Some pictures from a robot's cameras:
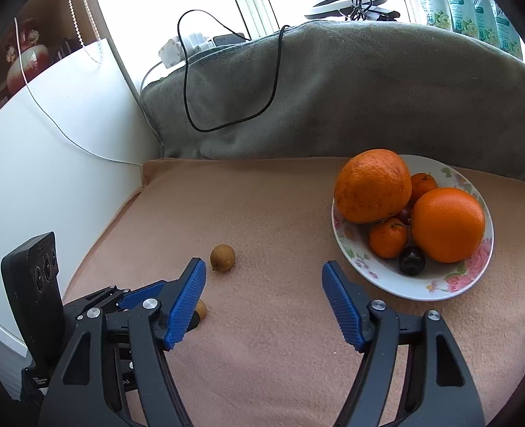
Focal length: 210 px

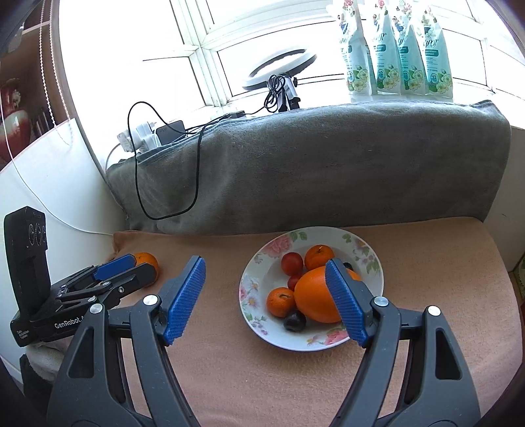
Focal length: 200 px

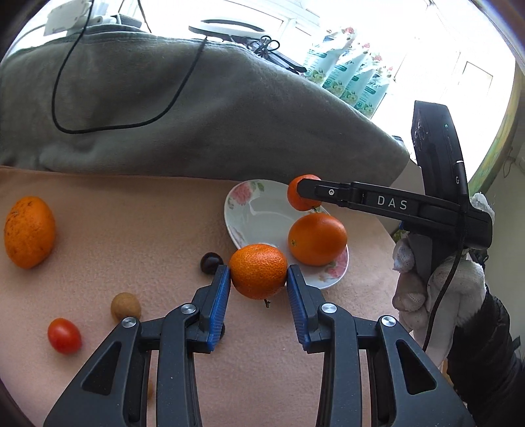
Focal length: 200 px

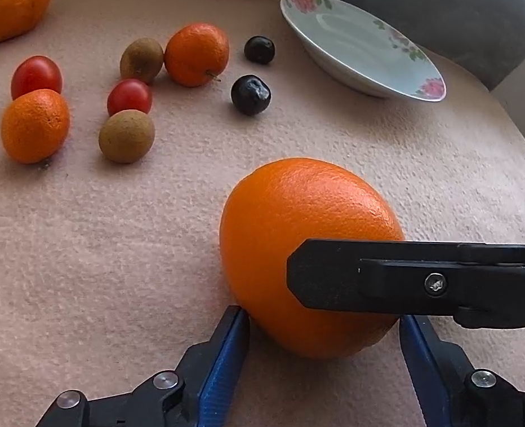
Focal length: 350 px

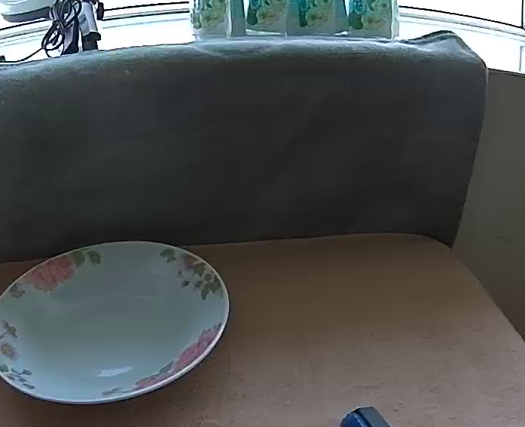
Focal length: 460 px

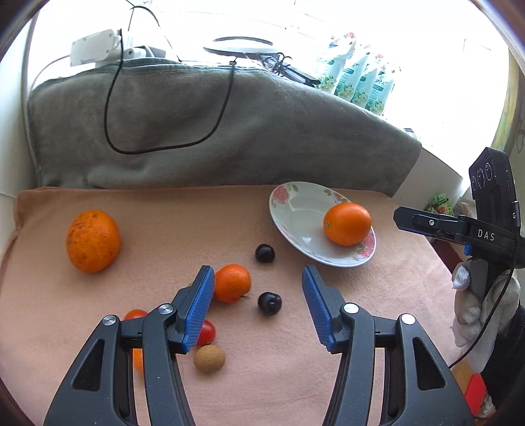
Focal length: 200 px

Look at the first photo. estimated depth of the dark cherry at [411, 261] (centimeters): 13.2
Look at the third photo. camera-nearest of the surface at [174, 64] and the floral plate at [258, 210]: surface at [174, 64]
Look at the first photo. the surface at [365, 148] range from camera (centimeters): 23.3
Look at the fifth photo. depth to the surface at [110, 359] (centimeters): 29.8
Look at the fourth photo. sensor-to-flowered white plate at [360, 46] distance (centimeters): 32.4
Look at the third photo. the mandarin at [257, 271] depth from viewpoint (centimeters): 10.6
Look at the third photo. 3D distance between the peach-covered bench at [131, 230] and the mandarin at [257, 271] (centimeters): 16.0
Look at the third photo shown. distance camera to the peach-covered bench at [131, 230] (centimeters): 18.6
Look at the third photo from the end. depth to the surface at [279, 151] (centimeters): 19.8
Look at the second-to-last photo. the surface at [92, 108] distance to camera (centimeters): 33.8
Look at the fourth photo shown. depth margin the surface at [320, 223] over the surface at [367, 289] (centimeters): 2.6
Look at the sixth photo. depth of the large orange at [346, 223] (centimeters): 25.3
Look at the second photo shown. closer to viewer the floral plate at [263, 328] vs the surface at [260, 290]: floral plate at [263, 328]
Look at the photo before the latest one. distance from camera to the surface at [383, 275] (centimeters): 39.9
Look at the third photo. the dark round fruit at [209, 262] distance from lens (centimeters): 18.7
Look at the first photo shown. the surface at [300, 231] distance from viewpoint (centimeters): 22.2
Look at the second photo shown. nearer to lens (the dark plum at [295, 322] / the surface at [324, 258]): dark plum at [295, 322]
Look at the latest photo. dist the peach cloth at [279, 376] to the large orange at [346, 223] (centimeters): 20.3
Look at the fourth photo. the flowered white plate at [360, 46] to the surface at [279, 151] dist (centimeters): 21.0
